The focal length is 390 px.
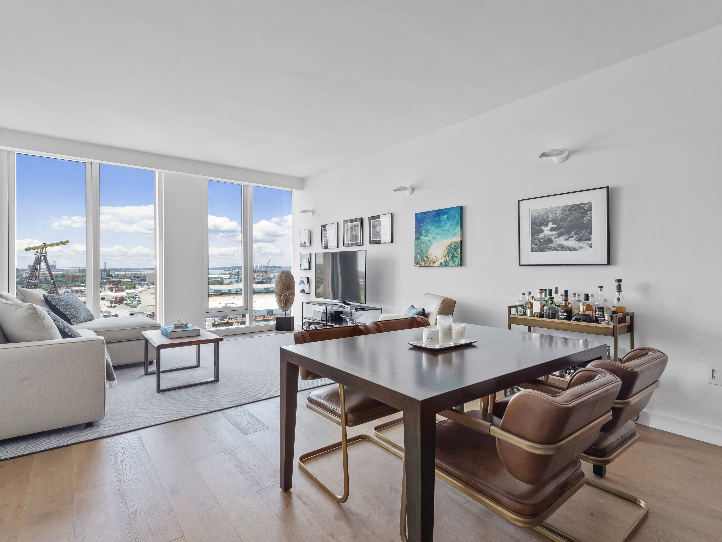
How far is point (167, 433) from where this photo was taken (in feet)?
8.25

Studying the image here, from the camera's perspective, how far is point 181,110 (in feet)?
12.0

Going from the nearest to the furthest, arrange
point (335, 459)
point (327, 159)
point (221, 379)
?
point (335, 459) < point (221, 379) < point (327, 159)

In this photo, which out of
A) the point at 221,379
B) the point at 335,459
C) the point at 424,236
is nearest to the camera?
the point at 335,459

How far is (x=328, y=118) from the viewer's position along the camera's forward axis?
13.0ft

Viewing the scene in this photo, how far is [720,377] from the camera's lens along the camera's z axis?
2.53 metres

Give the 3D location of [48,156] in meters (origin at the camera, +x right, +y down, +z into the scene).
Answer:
(-3.85, -1.41, 4.62)

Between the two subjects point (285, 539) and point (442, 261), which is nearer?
point (285, 539)

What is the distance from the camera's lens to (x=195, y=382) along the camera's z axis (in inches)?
138

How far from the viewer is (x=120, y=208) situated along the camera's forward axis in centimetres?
540

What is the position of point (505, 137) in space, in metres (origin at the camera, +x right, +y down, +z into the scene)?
(1.33, -1.23, 3.65)

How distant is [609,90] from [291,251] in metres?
5.18

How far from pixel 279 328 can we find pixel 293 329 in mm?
283

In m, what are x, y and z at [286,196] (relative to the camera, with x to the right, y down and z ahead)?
(-1.36, -1.34, 6.98)

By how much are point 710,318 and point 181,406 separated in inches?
146

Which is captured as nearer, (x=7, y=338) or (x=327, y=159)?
(x=7, y=338)

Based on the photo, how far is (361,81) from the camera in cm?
317

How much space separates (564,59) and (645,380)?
240cm

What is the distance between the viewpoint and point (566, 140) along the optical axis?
10.6 feet

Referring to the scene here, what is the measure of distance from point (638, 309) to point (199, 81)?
3.75 meters

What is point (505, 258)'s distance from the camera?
12.0ft

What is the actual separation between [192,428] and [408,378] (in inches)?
76.9
